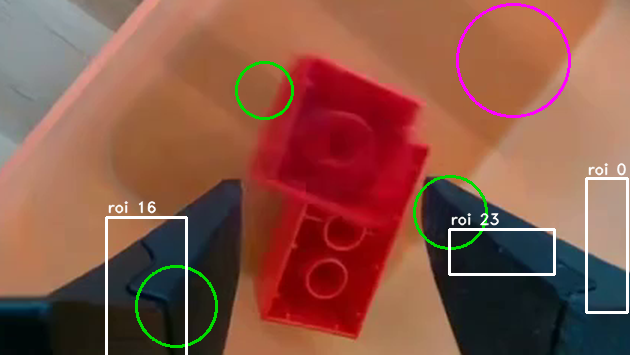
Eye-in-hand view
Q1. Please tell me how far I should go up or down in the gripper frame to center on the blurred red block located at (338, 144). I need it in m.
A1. Up 0.003 m

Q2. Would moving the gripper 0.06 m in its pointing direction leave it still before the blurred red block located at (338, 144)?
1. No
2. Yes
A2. 1

